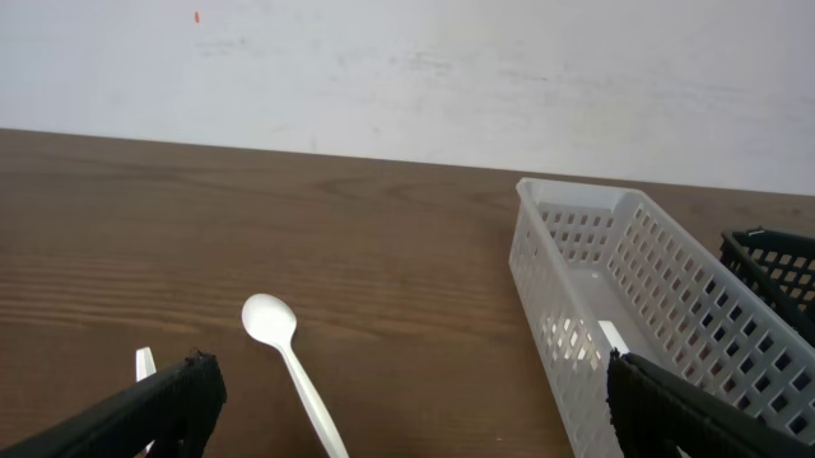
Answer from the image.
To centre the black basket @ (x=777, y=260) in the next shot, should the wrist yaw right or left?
right
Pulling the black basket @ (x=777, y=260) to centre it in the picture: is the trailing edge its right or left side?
right
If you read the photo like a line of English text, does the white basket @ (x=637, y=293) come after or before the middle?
after
